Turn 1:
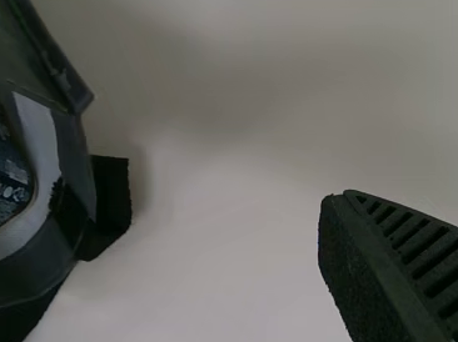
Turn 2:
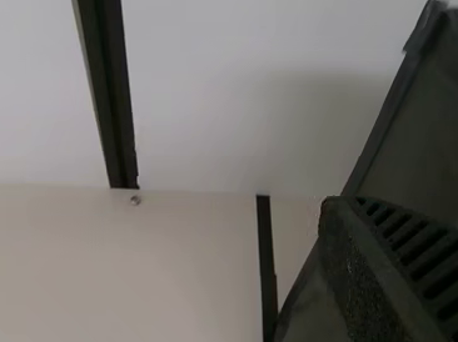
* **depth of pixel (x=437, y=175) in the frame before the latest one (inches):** 8.4
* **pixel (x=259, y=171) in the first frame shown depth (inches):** 9.1
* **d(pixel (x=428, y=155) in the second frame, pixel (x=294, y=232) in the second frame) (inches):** 15.3
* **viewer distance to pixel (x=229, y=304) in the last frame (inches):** 22.3
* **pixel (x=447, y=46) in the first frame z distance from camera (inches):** 8.8
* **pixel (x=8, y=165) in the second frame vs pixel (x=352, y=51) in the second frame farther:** pixel (x=8, y=165) in the second frame
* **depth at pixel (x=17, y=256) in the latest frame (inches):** 22.7
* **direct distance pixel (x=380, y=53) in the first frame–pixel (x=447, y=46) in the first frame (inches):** 1.1
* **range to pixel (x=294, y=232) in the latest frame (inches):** 24.9
